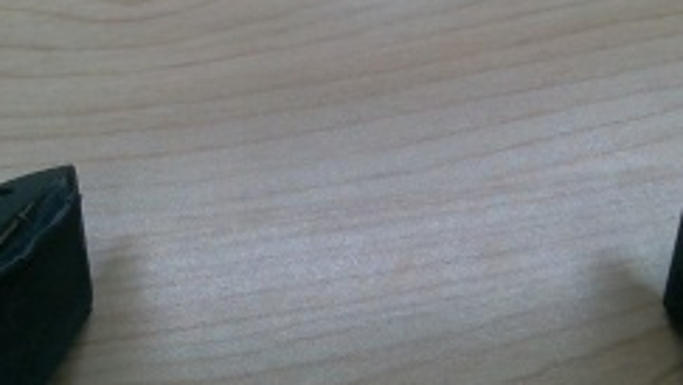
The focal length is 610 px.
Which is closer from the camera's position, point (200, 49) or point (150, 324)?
point (150, 324)

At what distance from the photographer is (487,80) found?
0.381ft

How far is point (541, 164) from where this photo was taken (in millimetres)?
109

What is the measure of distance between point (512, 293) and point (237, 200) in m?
0.048

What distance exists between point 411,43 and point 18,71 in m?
0.076

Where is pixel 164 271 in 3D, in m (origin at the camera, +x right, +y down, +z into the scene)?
(-0.029, 0.013, 0.099)

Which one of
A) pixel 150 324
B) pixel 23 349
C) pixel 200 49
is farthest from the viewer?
pixel 200 49

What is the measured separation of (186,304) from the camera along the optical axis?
0.317 feet

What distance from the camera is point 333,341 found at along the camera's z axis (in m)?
0.095

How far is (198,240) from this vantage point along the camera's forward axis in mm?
101

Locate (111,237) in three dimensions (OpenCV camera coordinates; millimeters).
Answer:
(-39, 8, 101)

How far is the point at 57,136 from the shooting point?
108mm

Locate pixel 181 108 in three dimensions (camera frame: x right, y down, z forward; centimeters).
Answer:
(-3.0, -1.6, 11.1)

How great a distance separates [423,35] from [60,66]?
71mm

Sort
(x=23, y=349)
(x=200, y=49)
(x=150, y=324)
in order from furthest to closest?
(x=200, y=49), (x=150, y=324), (x=23, y=349)

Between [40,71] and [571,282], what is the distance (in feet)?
0.338

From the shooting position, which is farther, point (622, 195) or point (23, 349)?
point (622, 195)

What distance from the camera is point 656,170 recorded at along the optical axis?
0.110 meters

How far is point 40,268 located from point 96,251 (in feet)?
0.092

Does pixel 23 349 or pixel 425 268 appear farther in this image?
pixel 425 268

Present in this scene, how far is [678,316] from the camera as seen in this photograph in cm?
9.6

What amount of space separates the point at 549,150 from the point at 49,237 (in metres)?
0.083

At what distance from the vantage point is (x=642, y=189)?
0.108 metres
